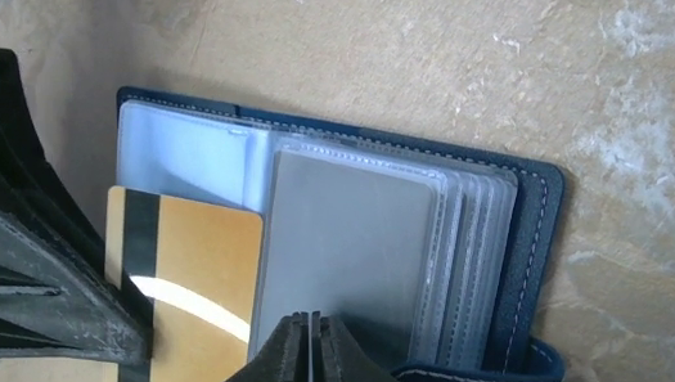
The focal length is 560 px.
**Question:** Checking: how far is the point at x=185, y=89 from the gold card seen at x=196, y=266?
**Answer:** 6.8cm.

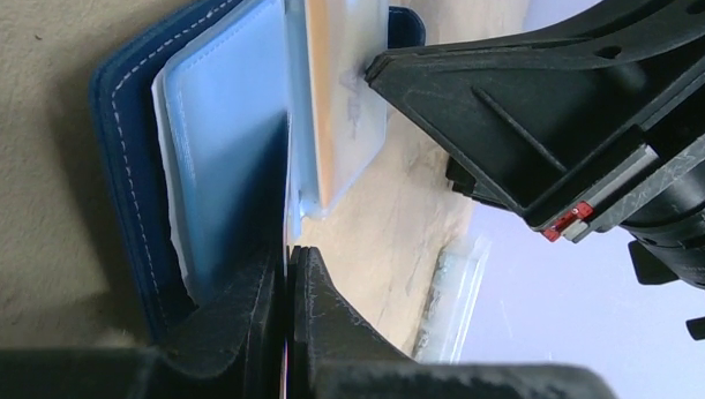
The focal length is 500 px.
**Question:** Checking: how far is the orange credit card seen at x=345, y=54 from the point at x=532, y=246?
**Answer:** 71.4cm.

